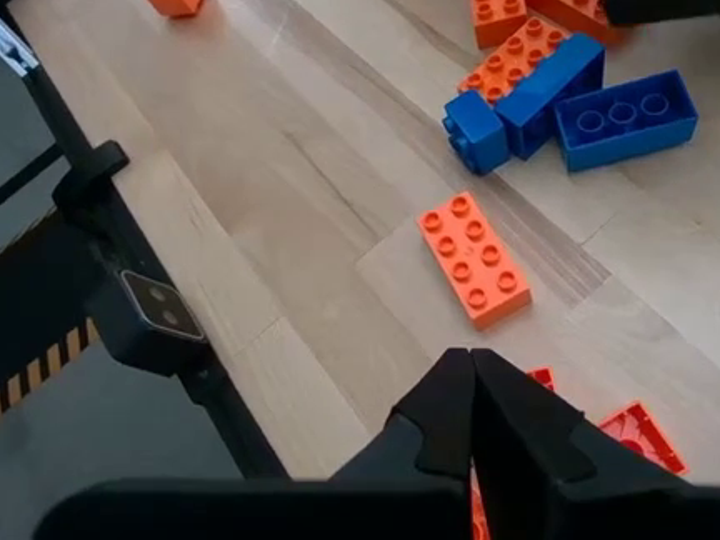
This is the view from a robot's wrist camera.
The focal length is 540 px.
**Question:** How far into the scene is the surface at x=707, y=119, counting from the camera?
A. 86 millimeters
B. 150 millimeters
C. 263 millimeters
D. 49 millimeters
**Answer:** C. 263 millimeters

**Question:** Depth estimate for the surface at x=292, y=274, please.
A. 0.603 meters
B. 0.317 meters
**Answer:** B. 0.317 meters

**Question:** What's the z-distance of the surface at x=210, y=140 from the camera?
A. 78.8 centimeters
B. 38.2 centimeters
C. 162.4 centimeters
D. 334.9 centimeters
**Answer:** B. 38.2 centimeters

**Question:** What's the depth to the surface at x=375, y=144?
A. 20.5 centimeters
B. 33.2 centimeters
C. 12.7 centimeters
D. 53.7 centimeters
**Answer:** B. 33.2 centimeters

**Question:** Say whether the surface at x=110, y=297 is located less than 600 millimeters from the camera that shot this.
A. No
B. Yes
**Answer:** B. Yes

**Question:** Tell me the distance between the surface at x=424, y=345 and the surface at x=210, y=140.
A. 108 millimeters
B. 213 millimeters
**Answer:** B. 213 millimeters

